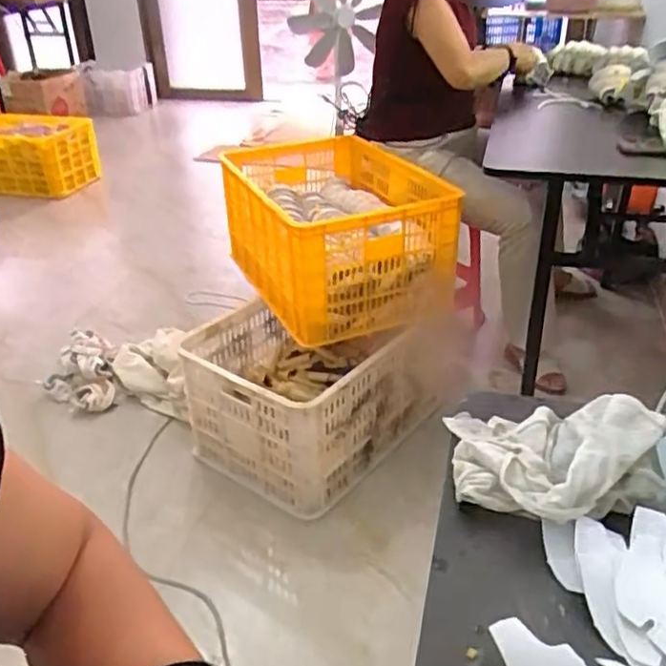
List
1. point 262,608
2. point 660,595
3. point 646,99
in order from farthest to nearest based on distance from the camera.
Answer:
1. point 646,99
2. point 262,608
3. point 660,595

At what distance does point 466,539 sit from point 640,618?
12.3cm

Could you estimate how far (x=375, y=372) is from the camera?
1.478 m

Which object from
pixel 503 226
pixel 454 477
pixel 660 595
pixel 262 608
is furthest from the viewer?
pixel 503 226

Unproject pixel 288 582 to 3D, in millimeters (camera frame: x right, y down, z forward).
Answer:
(-88, 495, 1324)

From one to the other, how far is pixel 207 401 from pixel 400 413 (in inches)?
18.73

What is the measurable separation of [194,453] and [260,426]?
30.9 cm

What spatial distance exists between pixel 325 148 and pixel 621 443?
1525mm

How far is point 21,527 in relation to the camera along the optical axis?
36.2 centimetres

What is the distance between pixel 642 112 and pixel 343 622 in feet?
4.248

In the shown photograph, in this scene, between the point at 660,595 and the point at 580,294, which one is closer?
the point at 660,595

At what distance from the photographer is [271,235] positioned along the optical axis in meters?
1.512

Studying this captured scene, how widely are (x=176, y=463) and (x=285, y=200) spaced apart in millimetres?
748

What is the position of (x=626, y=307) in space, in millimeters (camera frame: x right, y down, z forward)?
(975, -84, 2206)

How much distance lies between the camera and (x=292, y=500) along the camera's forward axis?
147.3cm

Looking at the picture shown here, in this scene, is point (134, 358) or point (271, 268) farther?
point (134, 358)

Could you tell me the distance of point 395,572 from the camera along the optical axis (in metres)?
1.365

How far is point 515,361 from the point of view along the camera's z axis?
185.3 cm

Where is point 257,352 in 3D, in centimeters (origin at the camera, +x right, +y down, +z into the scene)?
(-19.7, 5.1, 173.3)

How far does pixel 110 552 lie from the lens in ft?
1.234

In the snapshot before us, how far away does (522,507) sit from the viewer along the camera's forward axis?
18.65 inches

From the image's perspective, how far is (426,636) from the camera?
414 mm

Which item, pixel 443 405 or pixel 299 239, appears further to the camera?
pixel 443 405
